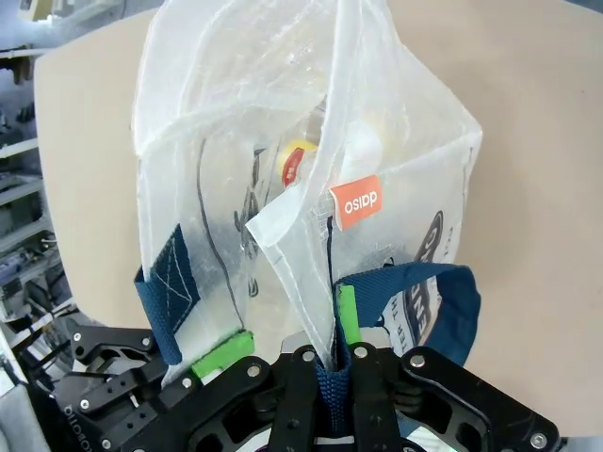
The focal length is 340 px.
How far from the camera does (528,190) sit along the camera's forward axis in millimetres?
306

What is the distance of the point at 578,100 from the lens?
25.8 centimetres

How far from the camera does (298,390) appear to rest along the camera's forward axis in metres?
0.09

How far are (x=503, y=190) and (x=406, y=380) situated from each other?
296 millimetres

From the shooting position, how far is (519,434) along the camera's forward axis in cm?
6.1

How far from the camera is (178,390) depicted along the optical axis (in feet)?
0.51

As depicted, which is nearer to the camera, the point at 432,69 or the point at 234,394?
the point at 234,394

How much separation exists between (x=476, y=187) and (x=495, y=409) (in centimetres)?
29.8

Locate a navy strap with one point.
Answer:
(415,287)

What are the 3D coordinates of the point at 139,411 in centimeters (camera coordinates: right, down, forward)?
(-8.3, 8.9, 14.0)

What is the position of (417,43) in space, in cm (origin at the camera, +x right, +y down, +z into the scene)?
(11.4, -19.2, 30.0)

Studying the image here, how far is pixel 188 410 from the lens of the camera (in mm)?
80

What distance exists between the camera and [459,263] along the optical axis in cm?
35.3

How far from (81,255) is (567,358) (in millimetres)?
827

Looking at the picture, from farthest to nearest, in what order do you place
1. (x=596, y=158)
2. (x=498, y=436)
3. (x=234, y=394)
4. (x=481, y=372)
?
(x=481, y=372), (x=596, y=158), (x=234, y=394), (x=498, y=436)

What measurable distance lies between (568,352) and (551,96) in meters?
0.31

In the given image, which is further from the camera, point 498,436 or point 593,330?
point 593,330

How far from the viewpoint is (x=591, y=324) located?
0.31m
